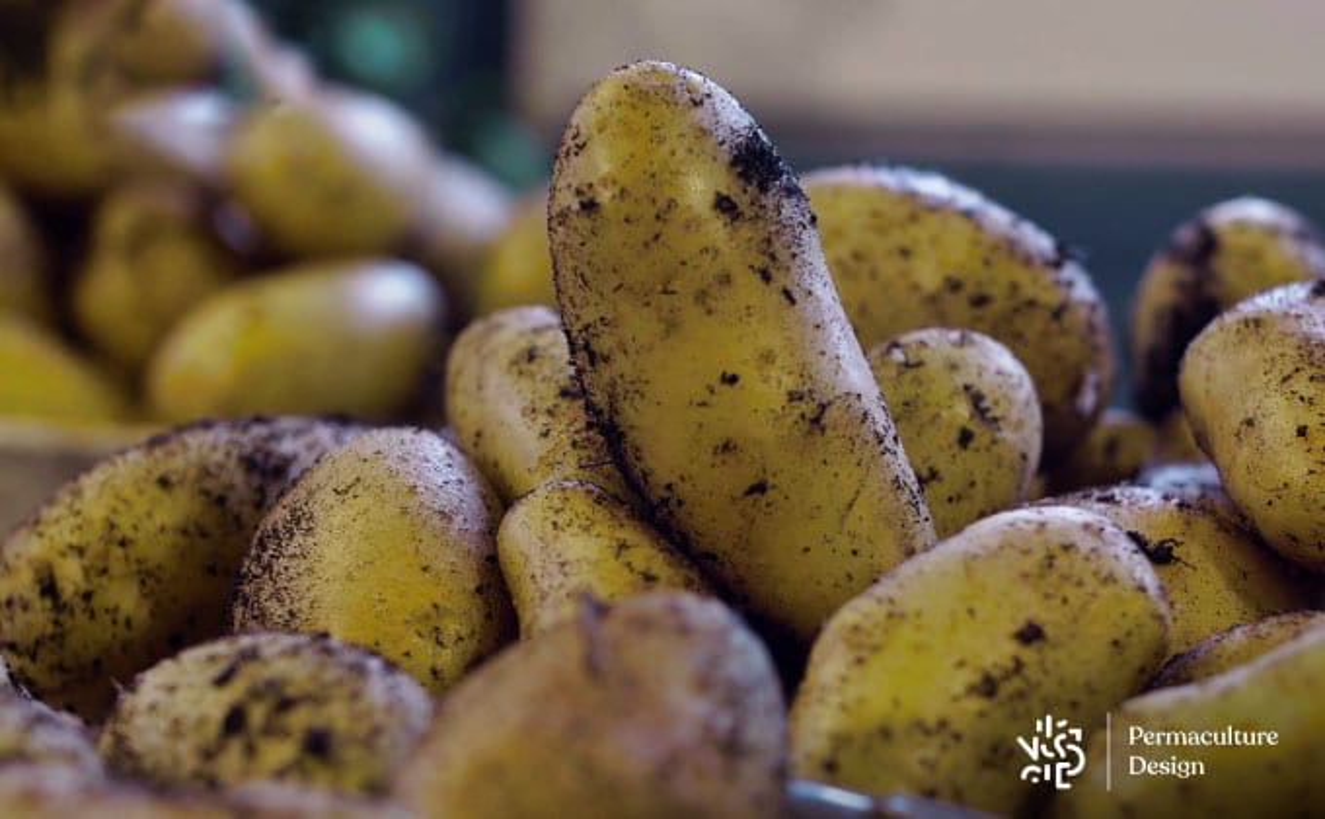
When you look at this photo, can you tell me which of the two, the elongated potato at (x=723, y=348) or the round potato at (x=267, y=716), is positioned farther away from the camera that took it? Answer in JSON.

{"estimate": "elongated potato"}

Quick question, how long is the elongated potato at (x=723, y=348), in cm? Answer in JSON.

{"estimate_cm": 10.9}

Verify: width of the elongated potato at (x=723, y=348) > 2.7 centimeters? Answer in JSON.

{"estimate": true}

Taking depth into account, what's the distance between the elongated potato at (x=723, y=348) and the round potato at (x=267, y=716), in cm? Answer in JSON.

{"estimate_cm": 11.3}

